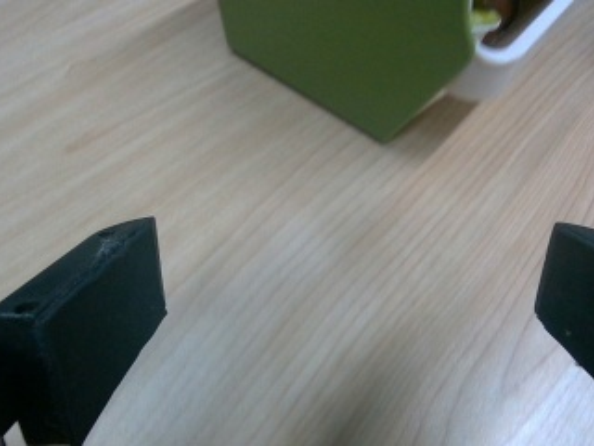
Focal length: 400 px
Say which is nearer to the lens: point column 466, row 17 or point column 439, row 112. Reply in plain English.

It's point column 466, row 17.

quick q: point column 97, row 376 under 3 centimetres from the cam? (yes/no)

no

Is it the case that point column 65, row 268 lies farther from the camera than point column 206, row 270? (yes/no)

no

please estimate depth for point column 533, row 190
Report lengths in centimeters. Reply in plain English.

Point column 533, row 190 sits about 18.6 centimetres away.

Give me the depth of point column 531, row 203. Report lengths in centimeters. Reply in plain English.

18.2 centimetres or so.

